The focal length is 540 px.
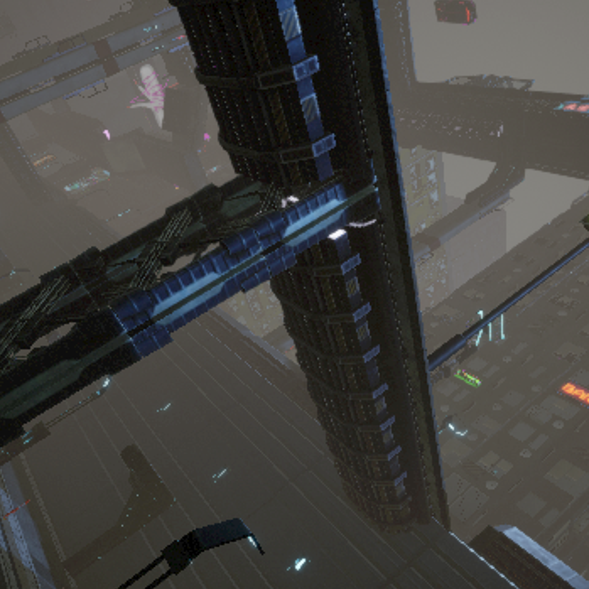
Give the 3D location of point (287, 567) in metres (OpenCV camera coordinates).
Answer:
(-0.25, 10.05, 18.52)

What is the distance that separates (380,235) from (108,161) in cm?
7552

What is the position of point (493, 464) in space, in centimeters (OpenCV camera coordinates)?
(1180, 1013, 3060)

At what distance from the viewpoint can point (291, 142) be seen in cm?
1074

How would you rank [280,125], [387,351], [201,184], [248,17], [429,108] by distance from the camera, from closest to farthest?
[248,17], [280,125], [387,351], [429,108], [201,184]

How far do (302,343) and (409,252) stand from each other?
4.08 metres

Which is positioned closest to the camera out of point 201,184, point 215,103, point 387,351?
point 215,103

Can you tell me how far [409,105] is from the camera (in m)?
52.6

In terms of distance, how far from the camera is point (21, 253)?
168ft

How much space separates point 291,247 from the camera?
36.6 feet

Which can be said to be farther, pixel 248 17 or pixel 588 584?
pixel 588 584

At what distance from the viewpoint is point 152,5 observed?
56.3m

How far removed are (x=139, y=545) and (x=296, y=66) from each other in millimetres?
18881

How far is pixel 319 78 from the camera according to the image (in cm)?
1049

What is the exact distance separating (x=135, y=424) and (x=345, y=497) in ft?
40.3

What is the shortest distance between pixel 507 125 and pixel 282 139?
39.3 meters

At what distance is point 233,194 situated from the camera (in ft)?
42.7

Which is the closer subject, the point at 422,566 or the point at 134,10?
the point at 422,566

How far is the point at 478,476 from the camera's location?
98.2 ft

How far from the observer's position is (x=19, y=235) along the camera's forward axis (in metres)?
55.3

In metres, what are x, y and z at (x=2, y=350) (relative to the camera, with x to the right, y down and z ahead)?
(-5.07, 1.01, 9.41)

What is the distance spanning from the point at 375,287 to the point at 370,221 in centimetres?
162

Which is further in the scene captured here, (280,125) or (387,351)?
(387,351)
